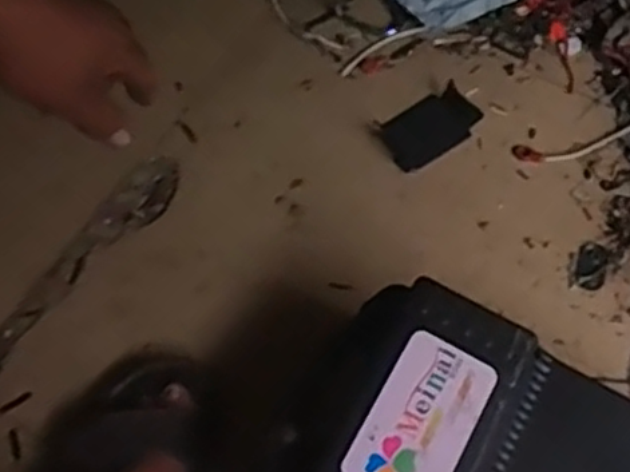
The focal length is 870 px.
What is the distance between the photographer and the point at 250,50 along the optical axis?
101.0cm

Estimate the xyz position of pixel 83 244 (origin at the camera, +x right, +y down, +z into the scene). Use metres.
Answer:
(-0.230, 0.006, 0.926)

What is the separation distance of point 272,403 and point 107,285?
0.229 m

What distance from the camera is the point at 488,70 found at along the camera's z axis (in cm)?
98.4

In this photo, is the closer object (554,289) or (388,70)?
(554,289)

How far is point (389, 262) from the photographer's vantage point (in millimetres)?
884

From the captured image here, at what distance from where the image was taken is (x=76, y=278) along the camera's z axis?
2.995 ft

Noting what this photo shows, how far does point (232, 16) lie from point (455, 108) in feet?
0.930

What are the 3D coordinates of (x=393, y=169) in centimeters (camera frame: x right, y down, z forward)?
(8.6, -7.3, 93.8)

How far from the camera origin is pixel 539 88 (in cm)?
97.0

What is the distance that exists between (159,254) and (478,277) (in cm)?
32.5

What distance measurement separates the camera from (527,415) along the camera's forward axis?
2.201ft

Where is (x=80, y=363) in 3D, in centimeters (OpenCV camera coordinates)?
(-21.6, 11.8, 87.0)

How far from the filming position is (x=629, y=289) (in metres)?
0.845

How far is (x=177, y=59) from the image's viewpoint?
1.007m

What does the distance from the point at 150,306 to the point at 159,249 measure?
63mm

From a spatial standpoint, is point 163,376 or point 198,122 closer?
point 163,376

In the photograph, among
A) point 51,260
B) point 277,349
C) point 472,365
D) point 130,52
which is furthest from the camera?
point 51,260

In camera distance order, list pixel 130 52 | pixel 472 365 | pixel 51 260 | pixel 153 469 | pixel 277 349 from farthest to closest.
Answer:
1. pixel 51 260
2. pixel 277 349
3. pixel 153 469
4. pixel 472 365
5. pixel 130 52

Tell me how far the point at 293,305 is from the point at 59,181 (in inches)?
10.95

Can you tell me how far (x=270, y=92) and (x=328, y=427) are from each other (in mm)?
453

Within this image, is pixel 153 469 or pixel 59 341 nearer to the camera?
pixel 153 469

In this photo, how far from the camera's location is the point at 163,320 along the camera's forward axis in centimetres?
88.8
